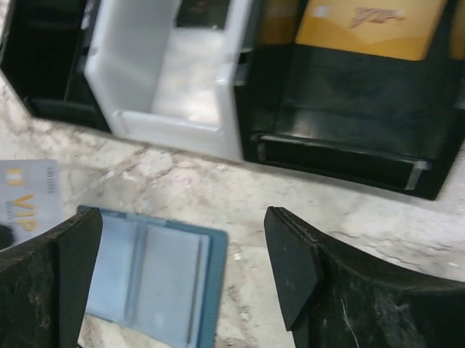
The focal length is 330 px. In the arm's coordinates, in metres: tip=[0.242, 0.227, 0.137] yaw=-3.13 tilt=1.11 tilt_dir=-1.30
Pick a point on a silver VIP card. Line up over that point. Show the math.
Silver VIP card: at (14, 185)
Spot straight below the gripper: (262, 219)
Error right in the picture ≈ -0.127 m
Error up in the picture ≈ 0.021 m
Picture right, in the arm's axes = (cos(yaw), sin(yaw)) = (cos(-3.13), sin(-3.13)) = (-1.000, -0.012)
Picture up, in the arm's axes = (-sin(yaw), cos(yaw)) = (0.012, -1.000)
Move = error right × picture right + error up × picture up = -0.127 × (-1.000, -0.012) + 0.021 × (0.012, -1.000) = (0.127, -0.019) m
Target = tip + move = (0.242, 0.227) + (0.127, -0.019) = (0.369, 0.208) m
Length of the move = √(0.127² + (-0.019)²) = 0.128 m
Lined up to begin with (within 0.02 m)? 0.128 ≥ 0.02, so no
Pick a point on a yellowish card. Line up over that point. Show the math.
Yellowish card: at (371, 21)
Spot straight below the gripper: (262, 219)
Error right in the picture ≈ 0.089 m
Error up in the picture ≈ 0.137 m
Picture right, in the arm's axes = (cos(yaw), sin(yaw)) = (cos(-3.13), sin(-3.13)) = (-1.000, -0.012)
Picture up, in the arm's axes = (-sin(yaw), cos(yaw)) = (0.012, -1.000)
Move = error right × picture right + error up × picture up = 0.089 × (-1.000, -0.012) + 0.137 × (0.012, -1.000) = (-0.087, -0.138) m
Target = tip + move = (0.242, 0.227) + (-0.087, -0.138) = (0.155, 0.089) m
Length of the move = √((-0.087)² + (-0.138)²) = 0.163 m
Lined up to begin with (within 0.02 m)? 0.163 ≥ 0.02, so no
